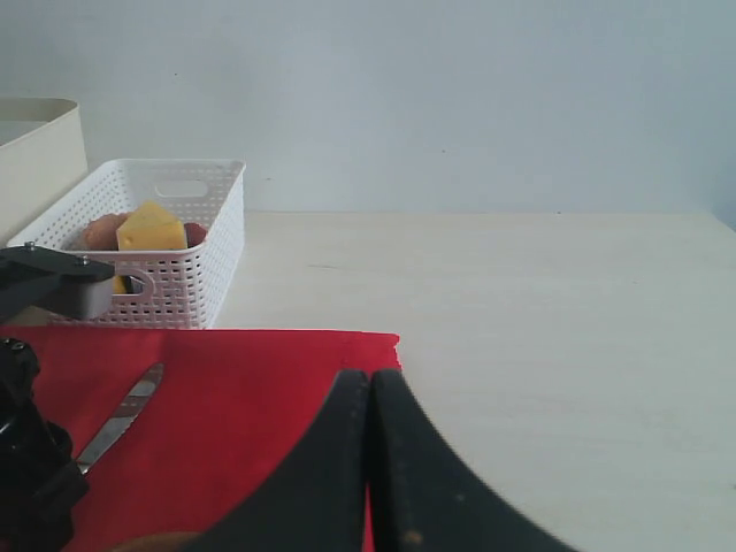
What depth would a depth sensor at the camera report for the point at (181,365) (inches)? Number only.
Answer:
16.7
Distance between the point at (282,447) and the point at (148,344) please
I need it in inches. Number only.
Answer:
6.0
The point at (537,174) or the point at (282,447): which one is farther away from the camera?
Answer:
point at (537,174)
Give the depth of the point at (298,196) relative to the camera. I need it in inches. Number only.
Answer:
27.6
